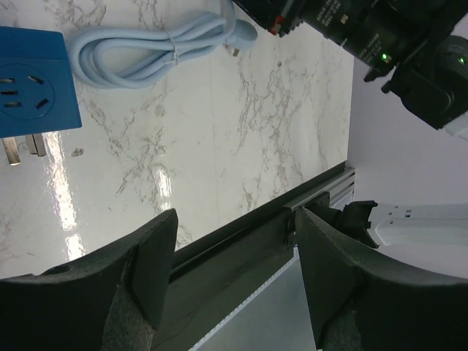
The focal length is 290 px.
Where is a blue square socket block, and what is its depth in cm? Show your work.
Position in the image: (33, 88)
Edge pixels: (41, 31), (41, 132)
Apparent size = 132 − 31 = 101 px
Physical size ≈ 5.8 cm
Depth = focal length × physical size ÷ apparent size = 290 × 5.8 ÷ 101 = 16.7 cm
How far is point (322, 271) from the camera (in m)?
0.100
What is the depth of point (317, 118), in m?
0.603
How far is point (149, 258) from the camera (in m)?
0.102
